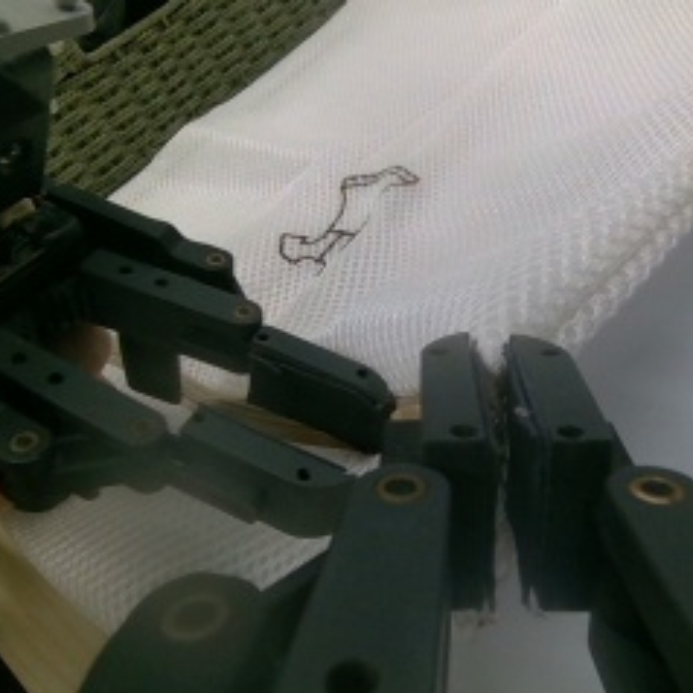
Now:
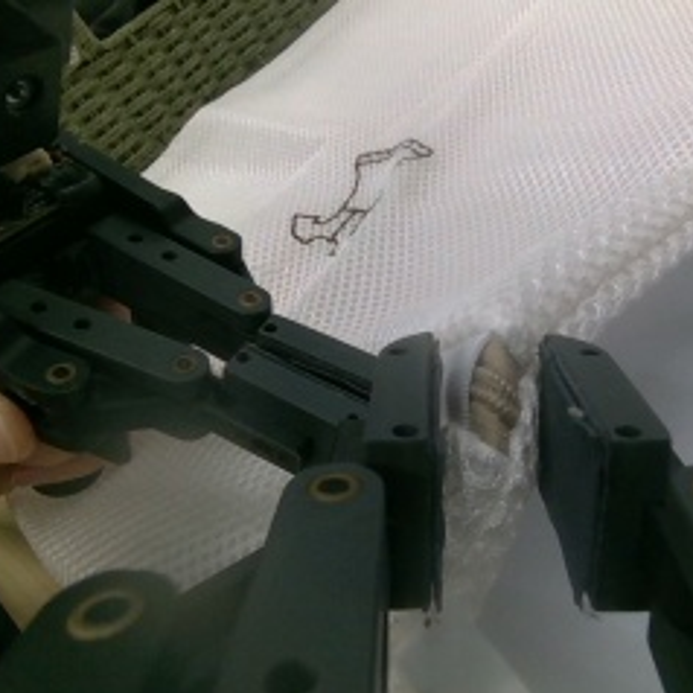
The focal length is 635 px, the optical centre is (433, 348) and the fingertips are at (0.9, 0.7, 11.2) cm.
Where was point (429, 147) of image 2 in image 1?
[415, 173]
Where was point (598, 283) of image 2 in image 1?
[578, 304]
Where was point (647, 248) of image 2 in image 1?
[623, 263]
